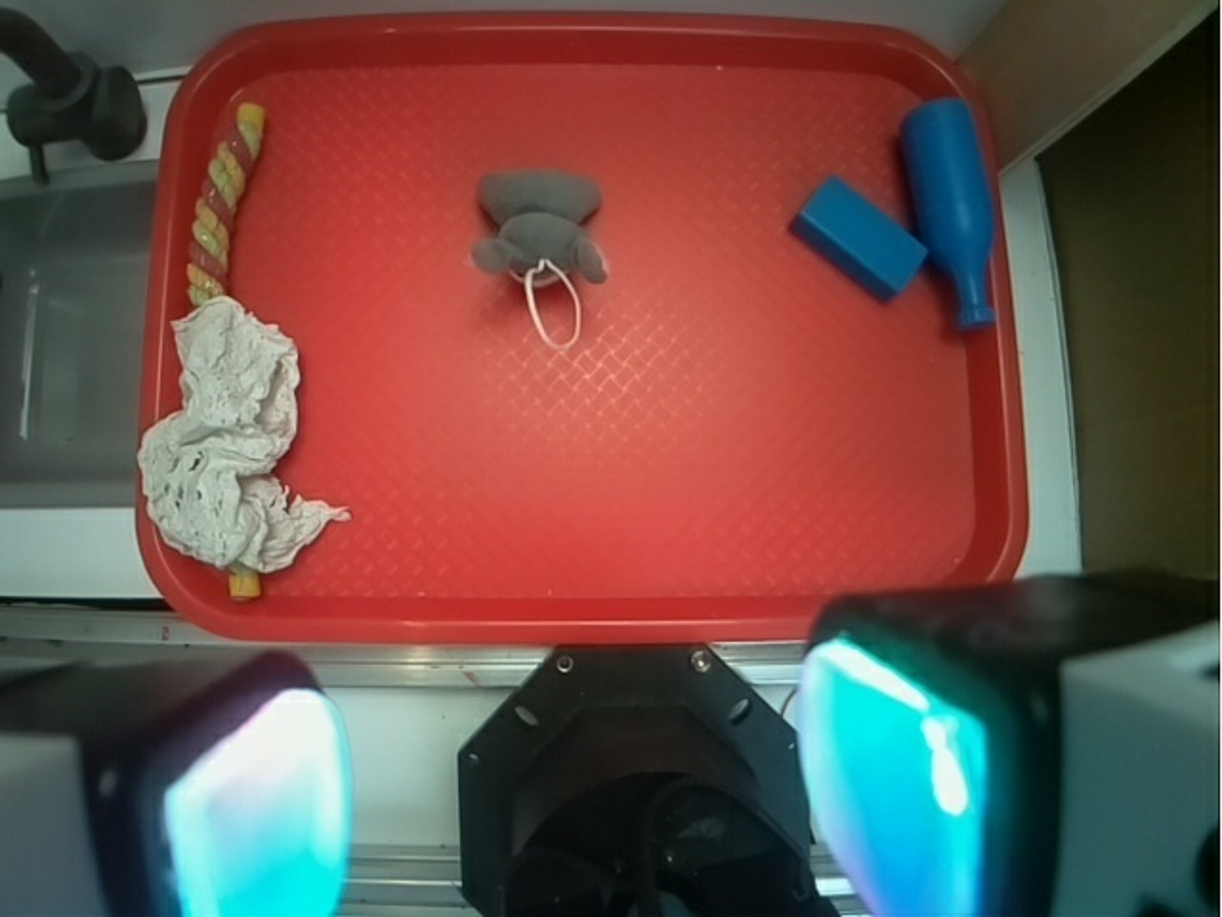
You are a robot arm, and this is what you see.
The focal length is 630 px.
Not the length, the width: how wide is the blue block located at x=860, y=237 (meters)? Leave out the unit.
0.035
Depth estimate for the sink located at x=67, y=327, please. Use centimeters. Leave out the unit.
31.8
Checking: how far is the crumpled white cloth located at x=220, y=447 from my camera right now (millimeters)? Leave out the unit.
284
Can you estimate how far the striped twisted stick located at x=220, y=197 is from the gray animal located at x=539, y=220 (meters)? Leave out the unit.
0.165
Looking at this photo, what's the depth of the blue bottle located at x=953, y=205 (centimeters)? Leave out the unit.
29.5
